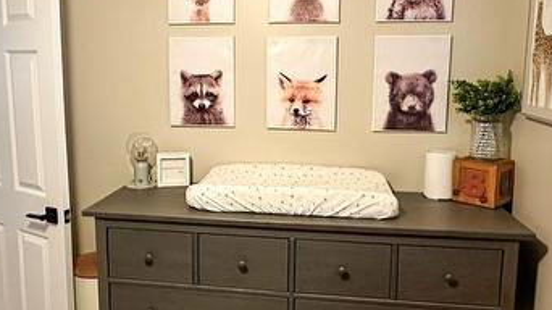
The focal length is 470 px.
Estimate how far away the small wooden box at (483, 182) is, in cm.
181.0
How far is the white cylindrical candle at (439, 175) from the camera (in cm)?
188.1
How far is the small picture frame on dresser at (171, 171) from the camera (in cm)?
213.5
